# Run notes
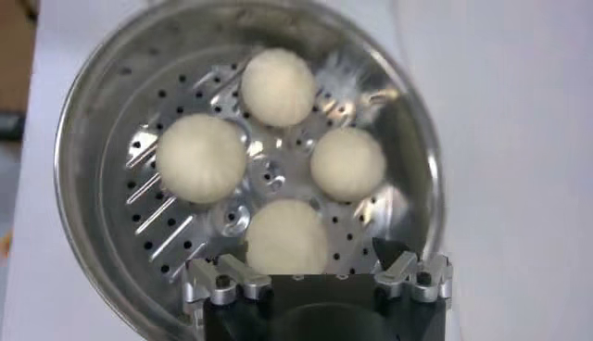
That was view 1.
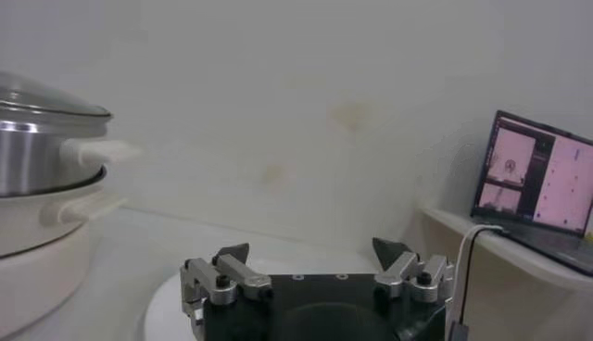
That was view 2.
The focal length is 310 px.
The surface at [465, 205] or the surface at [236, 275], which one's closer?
the surface at [236, 275]
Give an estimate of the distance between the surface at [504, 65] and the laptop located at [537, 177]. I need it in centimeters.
29.4 centimetres
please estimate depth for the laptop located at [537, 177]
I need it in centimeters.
73.3 centimetres
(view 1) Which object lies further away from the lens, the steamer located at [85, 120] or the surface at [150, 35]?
the surface at [150, 35]
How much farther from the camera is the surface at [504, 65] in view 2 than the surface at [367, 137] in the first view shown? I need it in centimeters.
48.2 centimetres
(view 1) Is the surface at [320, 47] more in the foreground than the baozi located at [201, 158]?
no
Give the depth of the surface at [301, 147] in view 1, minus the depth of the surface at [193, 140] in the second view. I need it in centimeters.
-35.8 centimetres
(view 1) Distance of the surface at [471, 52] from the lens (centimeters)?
47.8 centimetres
